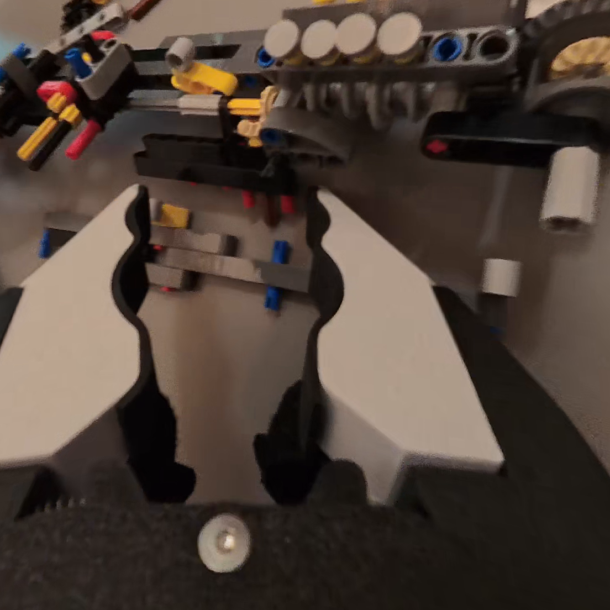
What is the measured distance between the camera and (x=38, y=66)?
156 millimetres

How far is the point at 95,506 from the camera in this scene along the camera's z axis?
54 millimetres

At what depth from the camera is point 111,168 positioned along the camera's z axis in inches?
7.73

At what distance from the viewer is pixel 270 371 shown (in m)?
0.159

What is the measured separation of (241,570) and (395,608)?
1.6 centimetres

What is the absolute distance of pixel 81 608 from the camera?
0.047 metres

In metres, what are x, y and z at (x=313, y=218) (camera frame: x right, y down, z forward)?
(0.001, -0.026, 0.127)

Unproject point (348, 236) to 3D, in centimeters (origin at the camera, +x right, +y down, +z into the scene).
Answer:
(1.0, -1.8, 11.0)

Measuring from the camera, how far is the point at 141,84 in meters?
0.153

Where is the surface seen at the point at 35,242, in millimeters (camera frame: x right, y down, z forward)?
(-147, -34, 219)

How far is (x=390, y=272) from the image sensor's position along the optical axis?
0.330 feet

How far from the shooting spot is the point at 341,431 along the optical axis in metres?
0.075

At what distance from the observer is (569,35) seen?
9.2 cm
